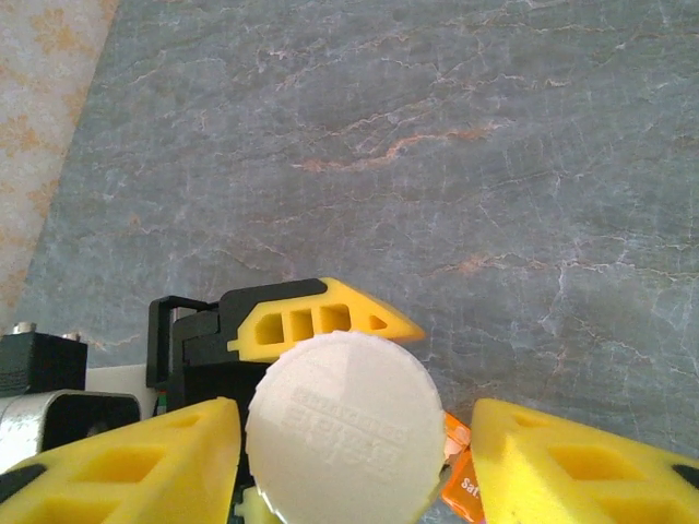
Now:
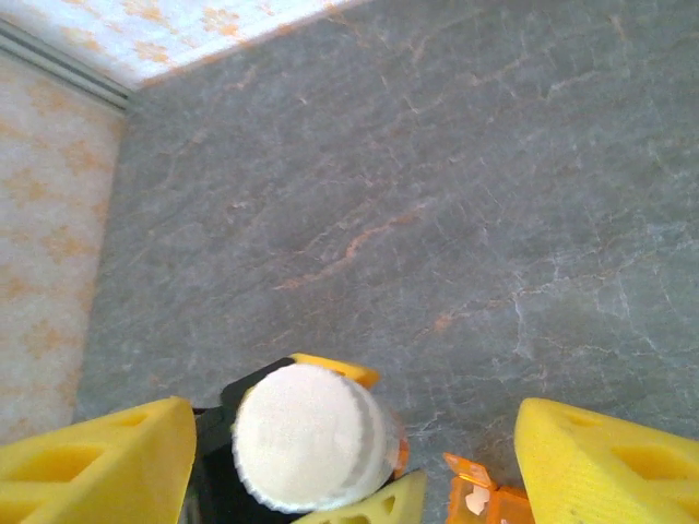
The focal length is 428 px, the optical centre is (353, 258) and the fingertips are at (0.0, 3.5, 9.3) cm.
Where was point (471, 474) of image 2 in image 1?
[454, 431]
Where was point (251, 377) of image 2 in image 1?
[267, 290]
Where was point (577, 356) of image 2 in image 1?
[606, 350]
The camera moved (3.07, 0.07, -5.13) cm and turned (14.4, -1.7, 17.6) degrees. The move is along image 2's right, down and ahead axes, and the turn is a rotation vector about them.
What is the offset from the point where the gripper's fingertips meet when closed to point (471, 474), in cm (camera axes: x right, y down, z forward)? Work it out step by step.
Same point in image 1: (454, 431)
Lens distortion: small
Corrected for the turn = (454, 431) rotated by (-14.4, 1.7, -17.6) degrees = (555, 524)
Disparity in x = 555 − 471 = 84 px
Pixels from centre = 555 − 353 = 202 px
Depth = (focal length × move right − pixels from centre × move ahead) / disparity = (428 × 3.07 − 202 × (-5.13)) / 84 = (1313.96 − (-1036.26)) / 84 = 2350.22 / 84 = 28.0 cm
Right of the camera ≈ 7.7 cm
Down from the camera ≈ 14.3 cm
Offset = (right, down, depth) − fingertips = (7.7, 14.3, 28.0) − (0.0, 3.5, 9.3) = (7.7, 10.8, 18.7) cm
Between the fingers? no
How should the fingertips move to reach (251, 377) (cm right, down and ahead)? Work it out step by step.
Same point in image 1: (267, 290)
Lens distortion: small
Corrected for the turn = (267, 290) rotated by (-14.4, 1.7, -17.6) degrees = (307, 425)
Disparity in x = 307 − 251 = 56 px
Pixels from centre = 307 − 353 = -46 px
Depth = (focal length × move right − pixels from centre × move ahead) / disparity = (428 × 3.07 − (-46) × (-5.13)) / 56 = (1313.96 − 235.98) / 56 = 1077.98 / 56 = 19.2 cm
Right of the camera = (x − centre x) × depth / focal length = (251 − 353) × 19.2 / 428 = -4.6 cm
Down from the camera = (y − centre y) × depth / focal length = (377 − 258) × 19.2 / 428 = 5.3 cm
Offset = (right, down, depth) − fingertips = (-4.6, 5.3, 19.2) − (0.0, 3.5, 9.3) = (-4.6, 1.8, 9.9) cm
Between the fingers? no
